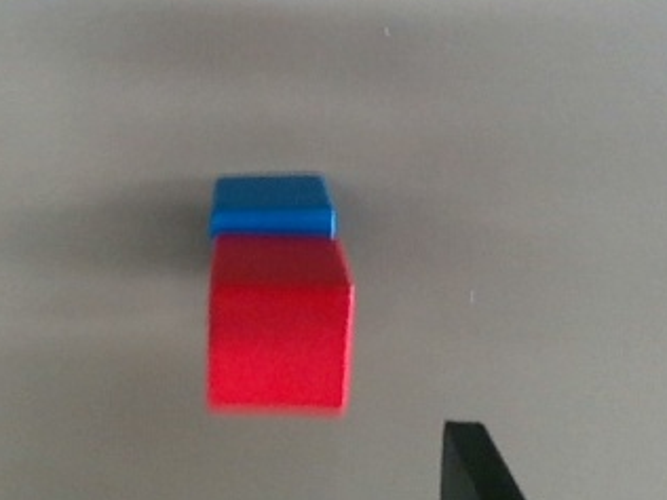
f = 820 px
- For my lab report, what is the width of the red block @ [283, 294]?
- 4.7 cm
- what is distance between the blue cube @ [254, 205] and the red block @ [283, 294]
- 7.1 cm
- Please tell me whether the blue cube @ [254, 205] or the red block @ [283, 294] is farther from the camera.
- the blue cube
